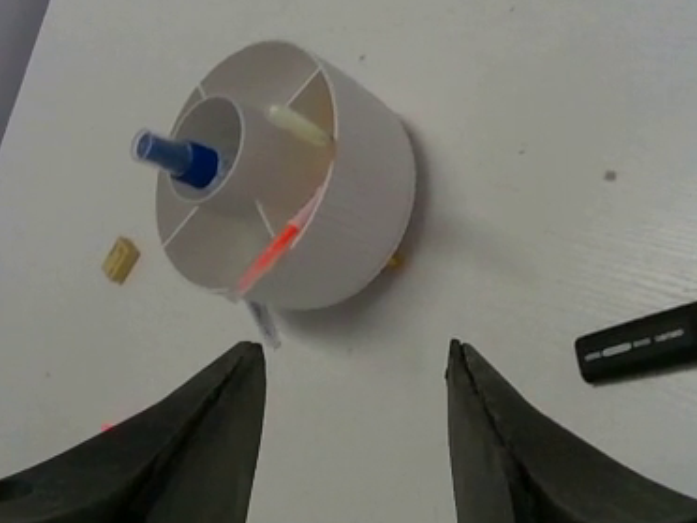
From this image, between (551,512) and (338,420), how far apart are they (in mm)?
394

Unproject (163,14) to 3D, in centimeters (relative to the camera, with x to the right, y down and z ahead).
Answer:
(-17.0, -22.8, 68.9)

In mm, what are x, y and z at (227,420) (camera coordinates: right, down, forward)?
(-19, 25, 116)

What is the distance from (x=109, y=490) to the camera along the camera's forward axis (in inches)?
2.99

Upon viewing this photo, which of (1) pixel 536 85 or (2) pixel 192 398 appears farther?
(1) pixel 536 85

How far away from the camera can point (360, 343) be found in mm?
456

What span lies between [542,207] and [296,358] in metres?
0.191

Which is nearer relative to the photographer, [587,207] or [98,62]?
[587,207]

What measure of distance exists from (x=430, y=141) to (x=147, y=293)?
282 mm

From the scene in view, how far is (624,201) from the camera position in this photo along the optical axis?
1.205 ft

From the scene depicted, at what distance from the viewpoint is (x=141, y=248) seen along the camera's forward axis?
0.628 meters

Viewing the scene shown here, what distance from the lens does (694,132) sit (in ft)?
1.157

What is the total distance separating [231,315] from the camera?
0.538 m

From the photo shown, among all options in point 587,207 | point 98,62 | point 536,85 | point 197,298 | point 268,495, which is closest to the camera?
point 587,207

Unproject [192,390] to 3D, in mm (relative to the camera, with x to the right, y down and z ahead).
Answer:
(-24, 20, 115)

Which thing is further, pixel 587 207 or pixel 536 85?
pixel 536 85

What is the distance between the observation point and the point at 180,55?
25.79 inches

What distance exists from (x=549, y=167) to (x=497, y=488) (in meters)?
0.335

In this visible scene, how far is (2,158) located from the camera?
83.7 centimetres

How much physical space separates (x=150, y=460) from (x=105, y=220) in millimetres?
620

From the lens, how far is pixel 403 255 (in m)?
0.450

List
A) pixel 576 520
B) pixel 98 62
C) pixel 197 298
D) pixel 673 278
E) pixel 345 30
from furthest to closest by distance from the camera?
pixel 98 62, pixel 197 298, pixel 345 30, pixel 673 278, pixel 576 520

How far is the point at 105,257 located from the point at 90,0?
0.995ft
